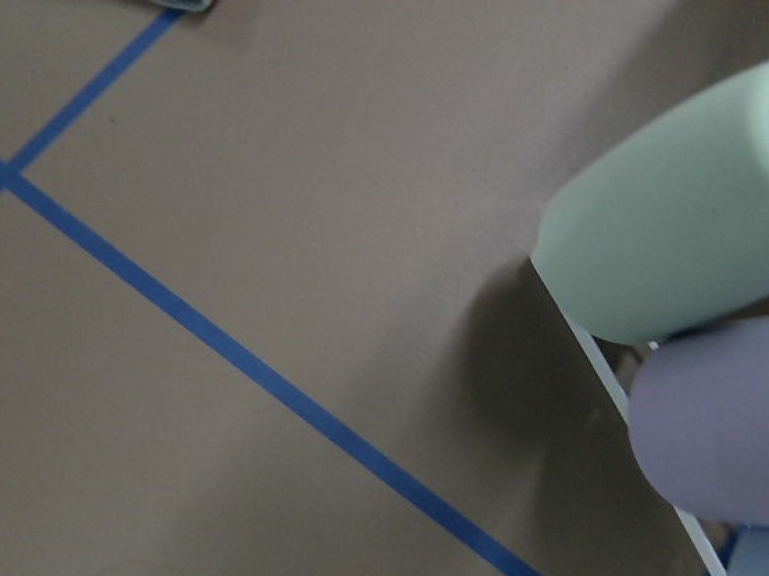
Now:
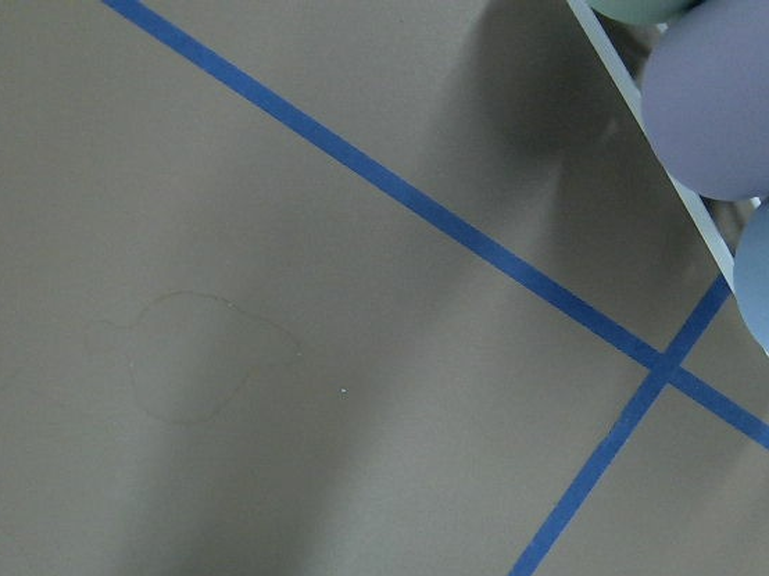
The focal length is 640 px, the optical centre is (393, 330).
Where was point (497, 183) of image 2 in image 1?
[482, 465]
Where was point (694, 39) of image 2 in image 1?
[679, 380]
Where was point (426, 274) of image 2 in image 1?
[406, 556]
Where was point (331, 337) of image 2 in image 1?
out of view
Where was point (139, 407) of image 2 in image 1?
out of view
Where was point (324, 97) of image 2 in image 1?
[314, 369]
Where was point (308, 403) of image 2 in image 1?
out of view
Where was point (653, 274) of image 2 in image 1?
[638, 569]
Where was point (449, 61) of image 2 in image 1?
[438, 344]
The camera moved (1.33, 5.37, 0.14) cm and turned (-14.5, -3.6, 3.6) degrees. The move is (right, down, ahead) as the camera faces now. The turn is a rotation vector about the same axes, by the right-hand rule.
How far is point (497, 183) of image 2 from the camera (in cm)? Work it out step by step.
Match in image 1: (482, 465)
Lens distortion: small
With the camera's turn undone = (482, 465) rotated by (14.5, 3.6, -3.6) degrees = (525, 295)
Parallax in y = 295 - 183 = 112 px
Pixels from centre = 295 - 330 = -35 px
Depth = (focal length * move down - pixels from centre * move ahead) / parallax = (640 * 5.37 - (-35) * 0.14) / 112 = (3436.8 - (-4.9)) / 112 = 3441.7 / 112 = 30.7 cm
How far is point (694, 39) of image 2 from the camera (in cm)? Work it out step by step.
Match in image 1: (679, 380)
Lens distortion: small
With the camera's turn undone = (679, 380) rotated by (14.5, 3.6, -3.6) degrees = (732, 195)
Parallax in y = 195 - 39 = 156 px
Pixels from centre = 195 - 330 = -135 px
Depth = (focal length * move down - pixels from centre * move ahead) / parallax = (640 * 5.37 - (-135) * 0.14) / 156 = (3436.8 - (-18.9)) / 156 = 3455.7 / 156 = 22.2 cm
